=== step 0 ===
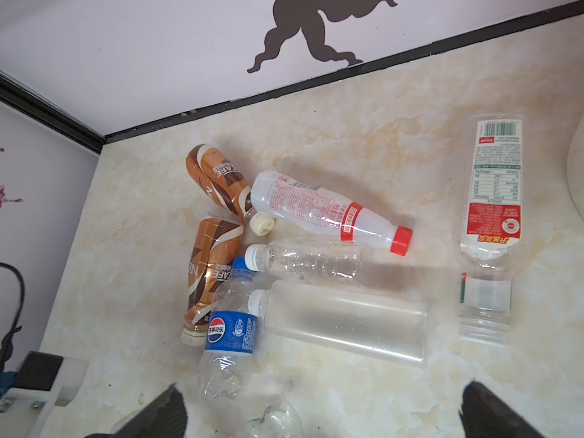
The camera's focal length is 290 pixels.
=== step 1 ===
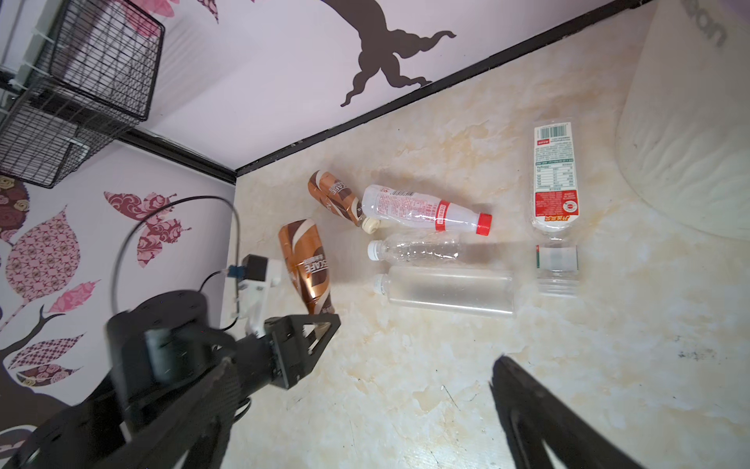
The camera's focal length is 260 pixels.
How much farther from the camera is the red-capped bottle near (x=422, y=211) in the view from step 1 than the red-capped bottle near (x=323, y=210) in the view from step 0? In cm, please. 7.2cm.
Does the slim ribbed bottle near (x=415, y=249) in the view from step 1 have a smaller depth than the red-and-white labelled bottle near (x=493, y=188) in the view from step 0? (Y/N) N.
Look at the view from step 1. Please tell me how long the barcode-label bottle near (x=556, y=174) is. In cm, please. 12.0cm.
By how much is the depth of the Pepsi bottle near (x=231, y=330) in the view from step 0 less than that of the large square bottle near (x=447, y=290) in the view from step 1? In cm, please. 5.3cm.
